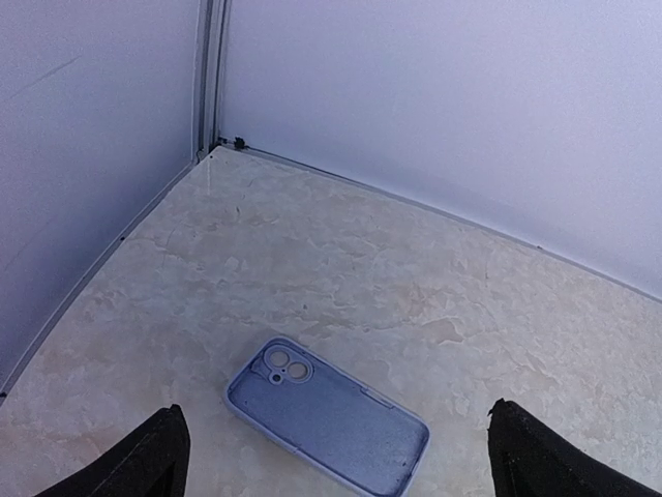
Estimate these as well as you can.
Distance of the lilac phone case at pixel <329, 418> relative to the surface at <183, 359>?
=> 0.120 meters
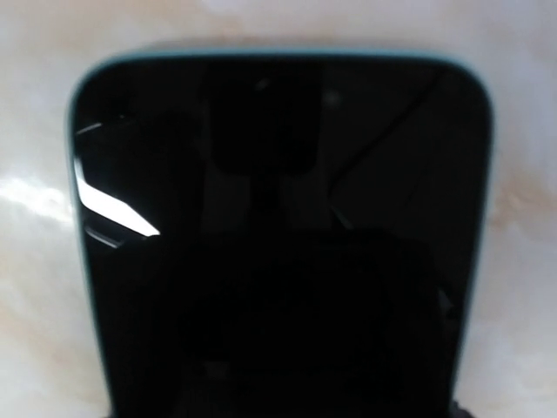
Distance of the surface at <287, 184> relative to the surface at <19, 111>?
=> 0.051 meters
